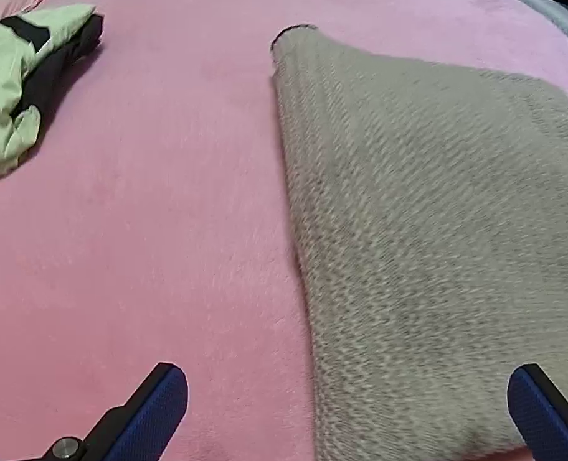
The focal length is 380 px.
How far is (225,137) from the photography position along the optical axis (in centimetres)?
30.5

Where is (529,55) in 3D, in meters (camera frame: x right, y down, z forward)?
(0.343, -0.268, 0.434)

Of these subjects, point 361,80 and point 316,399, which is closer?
point 316,399

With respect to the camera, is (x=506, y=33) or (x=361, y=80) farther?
(x=506, y=33)

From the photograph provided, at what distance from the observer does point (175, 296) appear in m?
0.219

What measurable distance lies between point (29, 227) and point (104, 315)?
0.385ft

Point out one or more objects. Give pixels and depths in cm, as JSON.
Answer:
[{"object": "beige knitted sweater", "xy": [463, 235], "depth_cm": 19.4}]

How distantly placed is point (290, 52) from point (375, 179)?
0.564ft

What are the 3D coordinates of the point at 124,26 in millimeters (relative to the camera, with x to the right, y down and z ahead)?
(-260, -318, 503)

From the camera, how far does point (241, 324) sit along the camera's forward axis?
0.680 feet

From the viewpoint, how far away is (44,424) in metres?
0.170

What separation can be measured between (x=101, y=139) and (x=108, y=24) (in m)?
0.352

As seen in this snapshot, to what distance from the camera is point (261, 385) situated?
186mm

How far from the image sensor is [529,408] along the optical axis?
0.081 meters

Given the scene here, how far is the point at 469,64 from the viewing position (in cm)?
40.0

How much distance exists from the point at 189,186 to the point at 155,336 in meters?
0.114

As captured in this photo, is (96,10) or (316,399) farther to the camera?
(96,10)

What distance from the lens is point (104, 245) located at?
0.244 m
